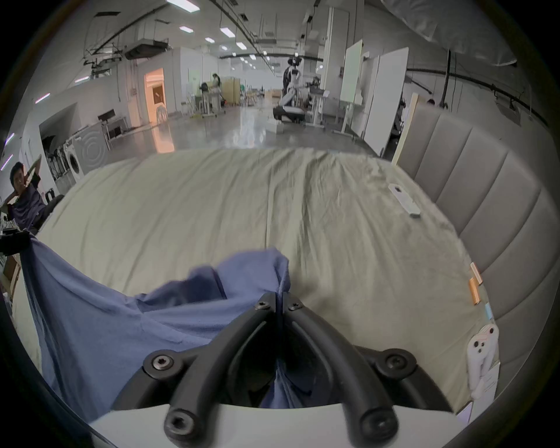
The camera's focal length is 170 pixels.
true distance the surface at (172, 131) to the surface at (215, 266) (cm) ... 447
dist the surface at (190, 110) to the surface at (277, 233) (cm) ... 674
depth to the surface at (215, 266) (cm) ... 25
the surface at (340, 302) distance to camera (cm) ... 22
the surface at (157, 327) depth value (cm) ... 15
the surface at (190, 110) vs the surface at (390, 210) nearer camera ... surface at (390, 210)
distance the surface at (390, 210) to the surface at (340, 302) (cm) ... 31
